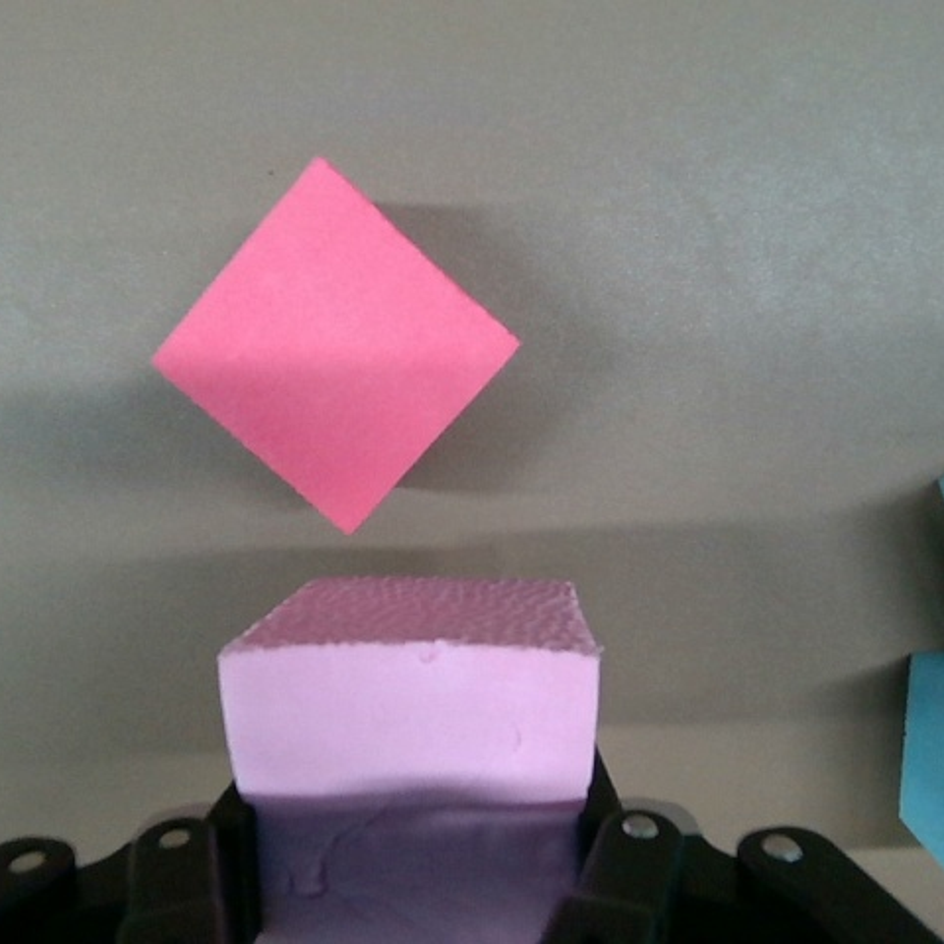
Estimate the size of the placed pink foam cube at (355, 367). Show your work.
Actual size ≈ 5.8 cm
Opposite edges: (234, 258), (434, 438)
Apparent size = √((434 - 234)² + (438 - 258)²) = 269 px
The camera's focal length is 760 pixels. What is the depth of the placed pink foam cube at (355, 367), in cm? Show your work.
Depth = focal length × actual size / apparent size = 760 × 5.8 / 269 = 16.4 cm
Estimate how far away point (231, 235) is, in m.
0.22
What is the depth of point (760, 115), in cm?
21.2
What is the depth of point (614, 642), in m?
0.24
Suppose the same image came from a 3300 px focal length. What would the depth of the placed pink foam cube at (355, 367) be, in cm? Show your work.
Depth = focal length × actual size / apparent size = 3300 × 5.8 / 269 = 71.2 cm
